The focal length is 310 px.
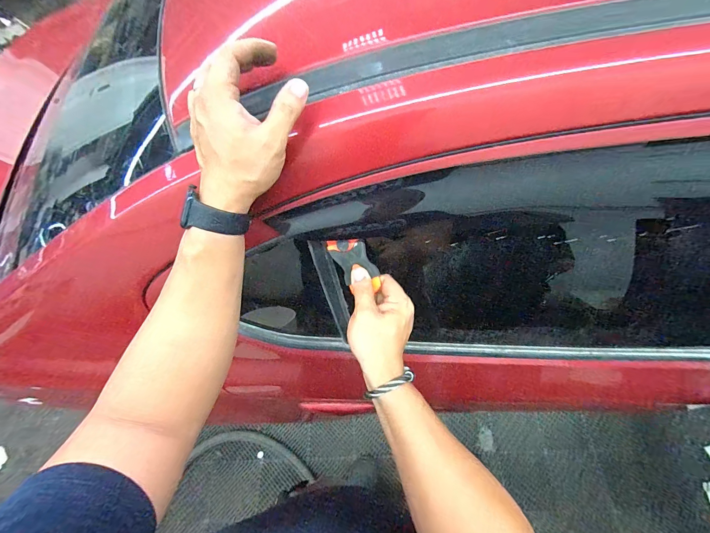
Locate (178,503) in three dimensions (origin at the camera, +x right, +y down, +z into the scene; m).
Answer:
(-0.748, 1.003, 1.305)

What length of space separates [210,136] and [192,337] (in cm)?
19.0

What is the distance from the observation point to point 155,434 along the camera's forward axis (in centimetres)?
28.4

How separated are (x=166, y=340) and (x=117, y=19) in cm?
75.1

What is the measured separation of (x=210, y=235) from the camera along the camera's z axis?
11.48 inches

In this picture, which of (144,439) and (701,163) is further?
(701,163)

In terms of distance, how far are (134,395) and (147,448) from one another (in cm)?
4.9

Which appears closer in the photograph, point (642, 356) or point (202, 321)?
point (202, 321)

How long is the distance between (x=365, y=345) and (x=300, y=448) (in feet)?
4.209

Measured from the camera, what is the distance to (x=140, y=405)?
0.943ft

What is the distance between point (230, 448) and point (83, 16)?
1796mm

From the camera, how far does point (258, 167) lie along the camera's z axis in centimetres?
27.1

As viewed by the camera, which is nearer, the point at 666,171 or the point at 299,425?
the point at 666,171

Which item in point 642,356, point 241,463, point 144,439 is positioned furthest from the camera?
point 241,463

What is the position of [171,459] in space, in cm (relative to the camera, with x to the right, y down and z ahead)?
(-17.6, 18.6, 29.6)

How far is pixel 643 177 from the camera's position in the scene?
0.438 meters

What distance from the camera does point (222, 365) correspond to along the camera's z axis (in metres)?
0.336

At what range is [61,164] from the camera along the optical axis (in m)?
0.619

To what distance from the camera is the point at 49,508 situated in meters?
0.222

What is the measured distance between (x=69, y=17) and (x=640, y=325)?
73.07 inches

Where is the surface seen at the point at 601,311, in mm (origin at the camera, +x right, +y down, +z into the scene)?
(420, 76, 526)

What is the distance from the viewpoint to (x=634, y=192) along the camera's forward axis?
453 millimetres

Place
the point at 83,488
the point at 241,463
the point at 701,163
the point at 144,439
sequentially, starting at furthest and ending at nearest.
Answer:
the point at 241,463 > the point at 701,163 > the point at 144,439 > the point at 83,488
